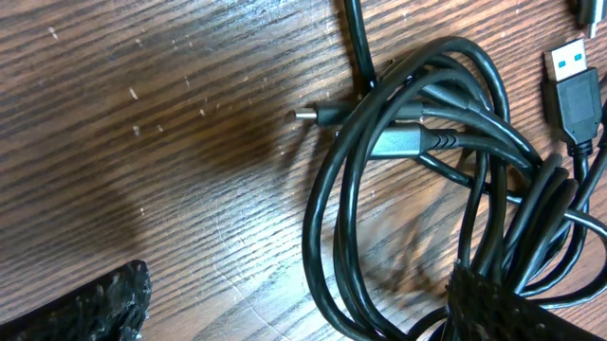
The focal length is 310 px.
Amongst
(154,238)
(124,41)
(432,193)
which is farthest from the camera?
(432,193)

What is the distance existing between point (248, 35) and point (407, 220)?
0.096m

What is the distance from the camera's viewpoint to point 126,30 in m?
0.084

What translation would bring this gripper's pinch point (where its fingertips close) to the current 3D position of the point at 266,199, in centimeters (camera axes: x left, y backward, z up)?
(1.3, -1.7, 2.3)

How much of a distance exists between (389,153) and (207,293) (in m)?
0.087

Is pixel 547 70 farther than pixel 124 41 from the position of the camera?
Yes

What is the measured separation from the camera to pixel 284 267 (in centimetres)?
12.5

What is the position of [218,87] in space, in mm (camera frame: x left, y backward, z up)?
(27, -95, 26)

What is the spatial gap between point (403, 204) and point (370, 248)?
2.4 centimetres

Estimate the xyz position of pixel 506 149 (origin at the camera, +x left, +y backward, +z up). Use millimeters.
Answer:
(-75, -114, 8)

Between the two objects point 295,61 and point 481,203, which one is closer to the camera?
point 295,61

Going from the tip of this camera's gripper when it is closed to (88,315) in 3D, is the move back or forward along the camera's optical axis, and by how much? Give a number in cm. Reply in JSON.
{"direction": "back", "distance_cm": 2.7}

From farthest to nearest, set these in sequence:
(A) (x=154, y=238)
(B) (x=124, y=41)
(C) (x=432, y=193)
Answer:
(C) (x=432, y=193) > (A) (x=154, y=238) > (B) (x=124, y=41)

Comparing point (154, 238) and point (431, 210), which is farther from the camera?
point (431, 210)

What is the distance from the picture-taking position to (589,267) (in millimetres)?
179

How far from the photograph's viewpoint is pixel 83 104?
8.8 centimetres

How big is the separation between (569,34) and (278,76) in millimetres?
117

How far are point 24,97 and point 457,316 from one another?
0.139m

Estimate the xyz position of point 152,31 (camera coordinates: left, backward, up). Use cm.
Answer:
(4.3, -8.6, 3.9)

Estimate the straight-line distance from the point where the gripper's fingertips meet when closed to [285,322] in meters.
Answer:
0.052

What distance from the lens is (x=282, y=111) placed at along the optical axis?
0.103 m

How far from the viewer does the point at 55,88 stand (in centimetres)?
8.5

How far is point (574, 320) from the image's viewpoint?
19.5cm

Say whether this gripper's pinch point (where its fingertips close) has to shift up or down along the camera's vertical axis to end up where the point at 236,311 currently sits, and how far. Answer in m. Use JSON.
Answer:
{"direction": "down", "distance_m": 0.024}

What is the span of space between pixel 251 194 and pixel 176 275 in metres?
0.042

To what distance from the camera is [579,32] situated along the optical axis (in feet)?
0.398

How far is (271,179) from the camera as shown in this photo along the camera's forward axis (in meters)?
0.110
